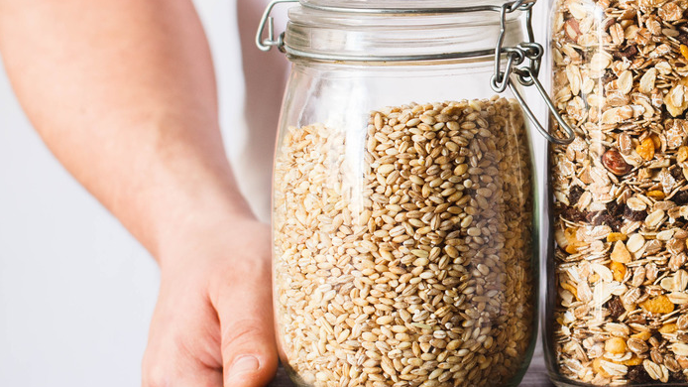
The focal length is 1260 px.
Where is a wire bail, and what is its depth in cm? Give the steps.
Pixel: (503, 71)
Endpoints: (265, 15), (538, 71)
Size in the image = √((538 - 265)² + (71 - 15)²) = 279 px
Real size ≈ 11.4 cm
Depth = focal length × real size / size in the image = 1260 × 11.4 / 279 = 51.5 cm
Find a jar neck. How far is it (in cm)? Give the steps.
Pixel: (396, 35)
Endpoints: (285, 37), (522, 35)
Size in the image = √((522 - 285)² + (37 - 35)²) = 237 px
Real size ≈ 9.6 cm
Depth = focal length × real size / size in the image = 1260 × 9.6 / 237 = 51.0 cm
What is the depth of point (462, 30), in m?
0.508
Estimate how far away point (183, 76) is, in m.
0.767
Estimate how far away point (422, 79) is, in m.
0.515
